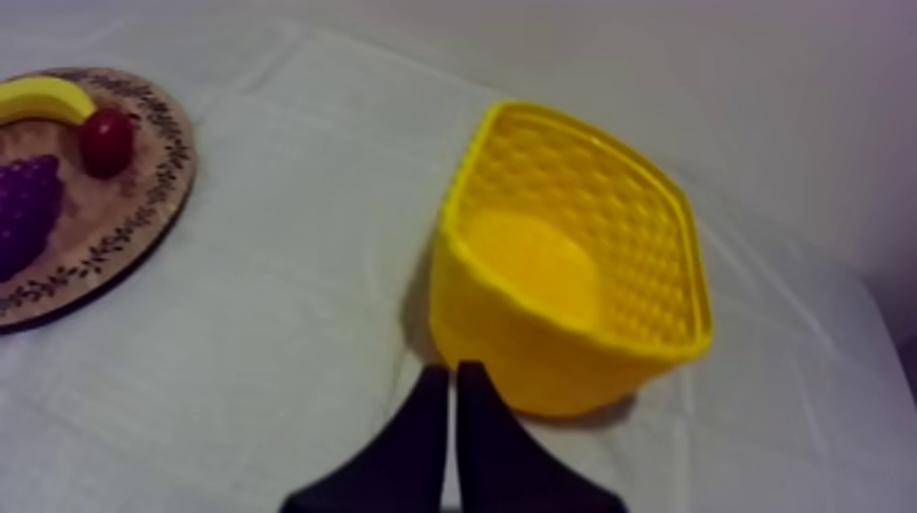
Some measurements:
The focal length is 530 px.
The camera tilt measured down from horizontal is 44°.
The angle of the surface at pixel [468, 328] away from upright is 9°.
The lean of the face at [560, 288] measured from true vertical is 90°.
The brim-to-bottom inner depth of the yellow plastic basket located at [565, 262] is 10.8 cm.
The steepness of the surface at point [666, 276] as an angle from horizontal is 79°.
